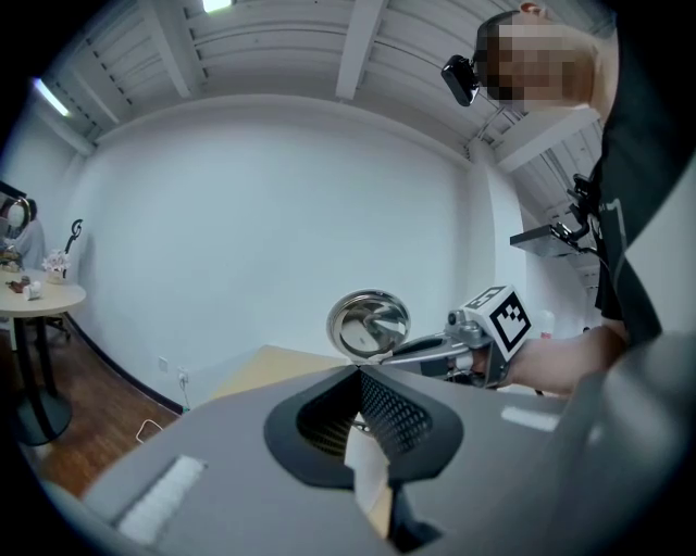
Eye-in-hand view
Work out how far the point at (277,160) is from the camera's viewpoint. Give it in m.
0.865 m.
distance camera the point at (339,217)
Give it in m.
0.925 m.
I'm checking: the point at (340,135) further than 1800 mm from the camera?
No.
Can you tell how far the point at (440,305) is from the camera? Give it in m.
1.034 m.
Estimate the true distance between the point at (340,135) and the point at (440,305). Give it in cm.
140.2 cm.
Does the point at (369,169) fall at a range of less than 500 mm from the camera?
No.
